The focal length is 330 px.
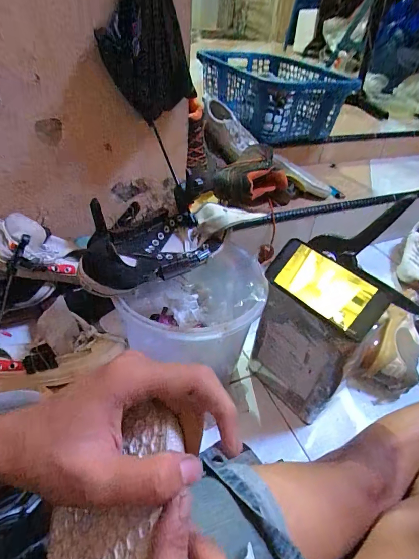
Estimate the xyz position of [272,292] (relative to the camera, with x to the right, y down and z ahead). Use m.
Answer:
(0.099, 0.020, 0.526)

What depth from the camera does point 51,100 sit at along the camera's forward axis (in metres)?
0.608

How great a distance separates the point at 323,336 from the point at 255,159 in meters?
0.485

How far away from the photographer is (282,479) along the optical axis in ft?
1.360

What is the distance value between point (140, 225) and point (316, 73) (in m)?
0.983

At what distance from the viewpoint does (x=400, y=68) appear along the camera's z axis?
1.615m

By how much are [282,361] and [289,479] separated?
20.6 cm

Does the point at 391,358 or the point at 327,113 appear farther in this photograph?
the point at 327,113

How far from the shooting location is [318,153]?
1.137 metres

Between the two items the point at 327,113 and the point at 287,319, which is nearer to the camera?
the point at 287,319

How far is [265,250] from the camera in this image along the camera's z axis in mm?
788

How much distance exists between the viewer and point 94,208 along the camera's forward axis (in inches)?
25.29

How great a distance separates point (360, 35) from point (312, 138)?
149.7cm

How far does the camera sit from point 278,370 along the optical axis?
0.612 metres

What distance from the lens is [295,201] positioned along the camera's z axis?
88.4cm

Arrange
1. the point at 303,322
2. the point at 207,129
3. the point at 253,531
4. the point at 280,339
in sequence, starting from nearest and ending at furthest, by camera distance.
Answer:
1. the point at 253,531
2. the point at 303,322
3. the point at 280,339
4. the point at 207,129

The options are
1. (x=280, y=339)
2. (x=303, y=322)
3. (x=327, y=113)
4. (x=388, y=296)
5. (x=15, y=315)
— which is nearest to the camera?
(x=388, y=296)

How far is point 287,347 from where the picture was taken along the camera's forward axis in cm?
57.0

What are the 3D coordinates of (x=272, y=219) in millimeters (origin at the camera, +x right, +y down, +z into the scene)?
(160, -152, 842)

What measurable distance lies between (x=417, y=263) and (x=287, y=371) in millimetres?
579

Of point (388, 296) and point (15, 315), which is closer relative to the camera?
point (388, 296)

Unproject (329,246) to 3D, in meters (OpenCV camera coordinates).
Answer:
(0.179, -0.049, 0.499)

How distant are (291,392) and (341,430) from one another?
11.6 centimetres
